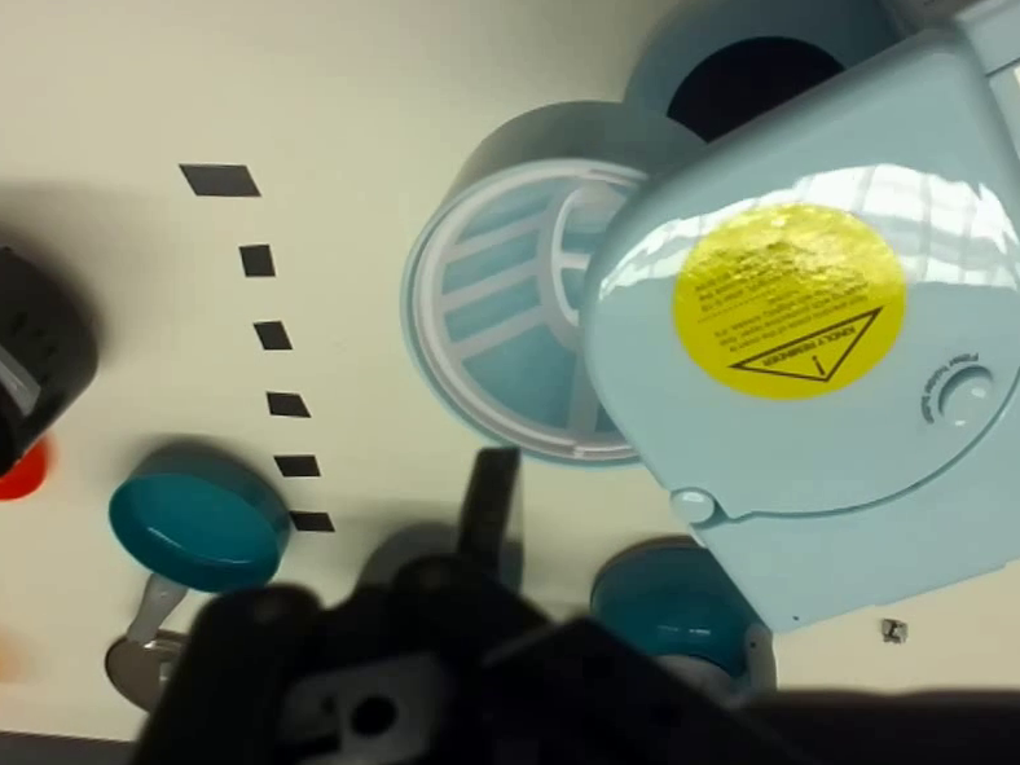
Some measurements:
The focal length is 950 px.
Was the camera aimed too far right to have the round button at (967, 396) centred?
no
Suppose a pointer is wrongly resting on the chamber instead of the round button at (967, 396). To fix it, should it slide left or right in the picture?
right
